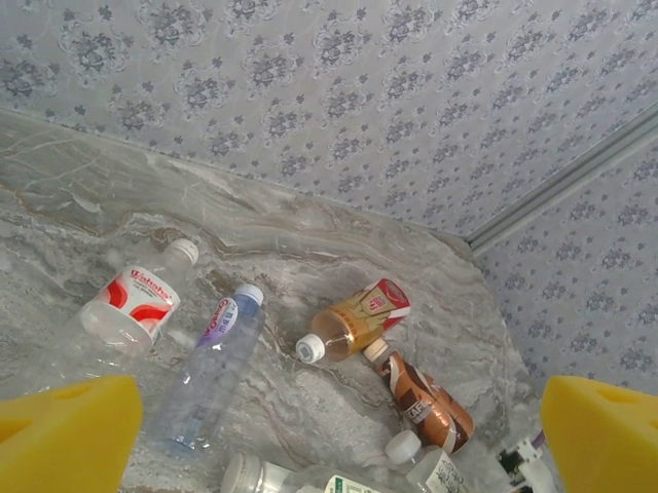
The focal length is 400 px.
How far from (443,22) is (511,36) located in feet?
0.357

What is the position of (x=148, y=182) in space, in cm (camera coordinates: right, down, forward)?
(-22.9, -8.0, 49.5)

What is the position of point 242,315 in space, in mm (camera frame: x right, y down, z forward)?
(-93, 69, 407)

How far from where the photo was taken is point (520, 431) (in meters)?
0.667

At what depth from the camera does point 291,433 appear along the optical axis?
42.7 cm

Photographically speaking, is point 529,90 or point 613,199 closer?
point 529,90

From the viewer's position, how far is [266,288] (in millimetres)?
516

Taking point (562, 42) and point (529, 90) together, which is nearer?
point (562, 42)

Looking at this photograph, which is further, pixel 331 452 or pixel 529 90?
pixel 529 90

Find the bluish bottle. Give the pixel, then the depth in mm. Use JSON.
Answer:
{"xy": [211, 375], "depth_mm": 373}

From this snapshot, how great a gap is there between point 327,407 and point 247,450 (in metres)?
0.112

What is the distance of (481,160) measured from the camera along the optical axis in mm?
743

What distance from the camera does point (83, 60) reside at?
1.400ft

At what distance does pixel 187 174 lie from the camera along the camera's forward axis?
54.1 centimetres

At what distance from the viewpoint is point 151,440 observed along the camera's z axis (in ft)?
1.137

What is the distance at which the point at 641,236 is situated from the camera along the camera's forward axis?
28.78 inches

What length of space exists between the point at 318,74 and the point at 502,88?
28.9cm

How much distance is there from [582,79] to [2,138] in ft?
2.555
